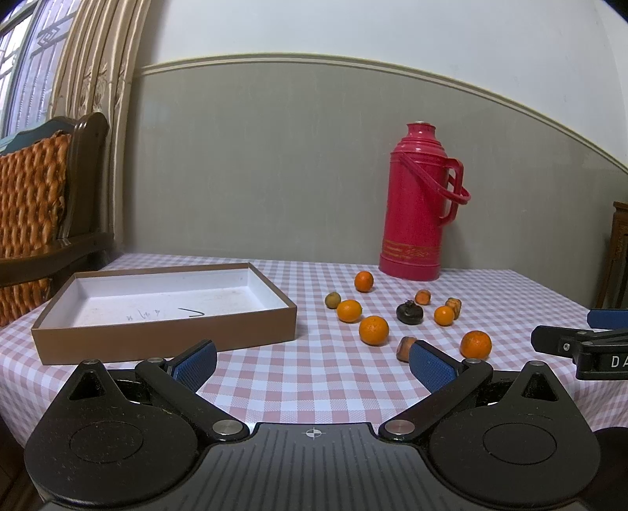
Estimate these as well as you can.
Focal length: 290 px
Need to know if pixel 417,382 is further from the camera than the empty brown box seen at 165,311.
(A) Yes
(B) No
(B)
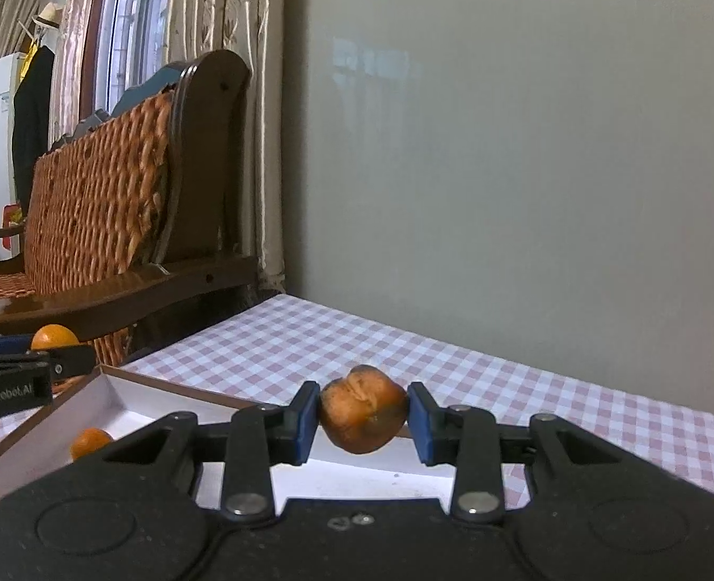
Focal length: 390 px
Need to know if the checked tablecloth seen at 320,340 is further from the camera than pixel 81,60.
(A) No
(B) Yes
(A)
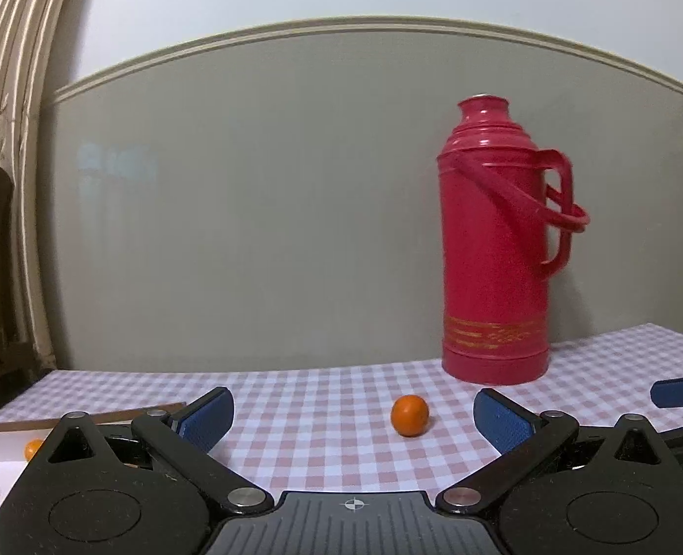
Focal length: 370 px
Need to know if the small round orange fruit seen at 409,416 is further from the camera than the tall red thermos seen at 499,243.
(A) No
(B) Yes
(A)
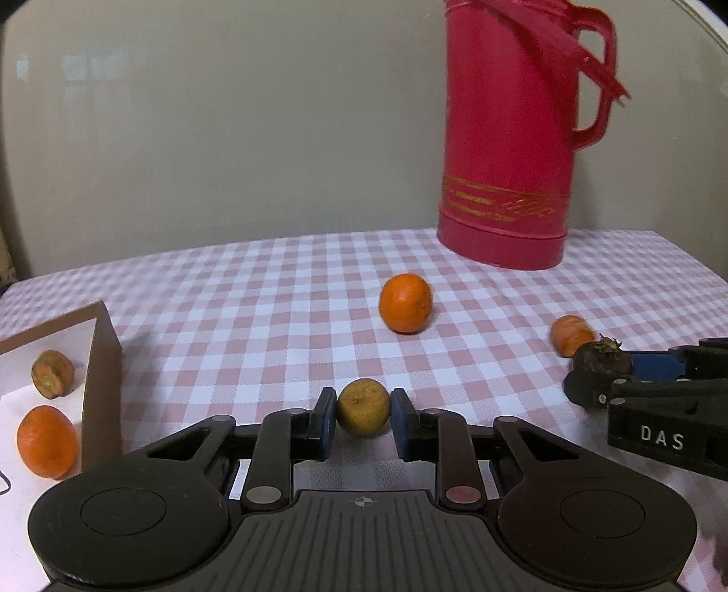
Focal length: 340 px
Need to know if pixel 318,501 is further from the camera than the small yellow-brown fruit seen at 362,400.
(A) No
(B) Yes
(A)
